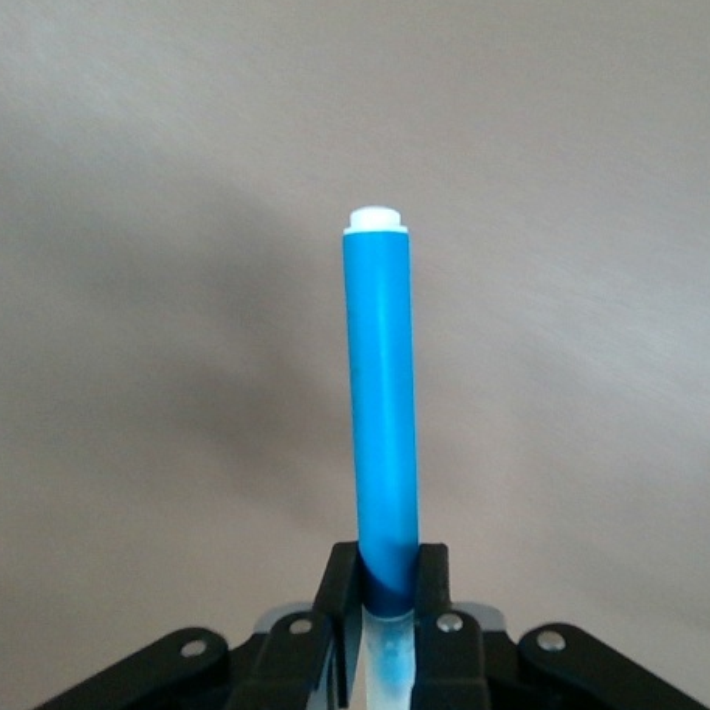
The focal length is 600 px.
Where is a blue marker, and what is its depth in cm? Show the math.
Position in the image: (375, 238)
Endpoints: (356, 467), (415, 465)
Size in pixels = sqrt((415 - 356)^2 + (467 - 465)^2) = 59 px
Actual size: about 1.3 cm
Depth = focal length * actual size / size in pixels = 600 * 1.3 / 59 = 13.2 cm
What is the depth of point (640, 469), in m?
0.270
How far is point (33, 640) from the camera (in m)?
0.278
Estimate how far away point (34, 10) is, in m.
0.241
